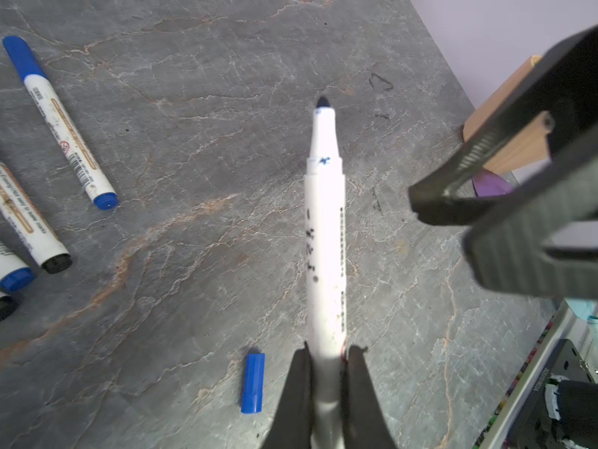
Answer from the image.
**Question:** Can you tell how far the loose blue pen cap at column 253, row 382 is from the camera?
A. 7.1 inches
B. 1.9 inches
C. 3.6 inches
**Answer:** A. 7.1 inches

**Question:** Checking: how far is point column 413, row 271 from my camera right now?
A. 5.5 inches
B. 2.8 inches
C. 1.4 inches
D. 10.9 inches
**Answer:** D. 10.9 inches

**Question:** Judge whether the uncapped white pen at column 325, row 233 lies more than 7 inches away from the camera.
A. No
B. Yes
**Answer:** A. No

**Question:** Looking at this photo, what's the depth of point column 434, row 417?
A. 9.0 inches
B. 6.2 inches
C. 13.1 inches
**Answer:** A. 9.0 inches

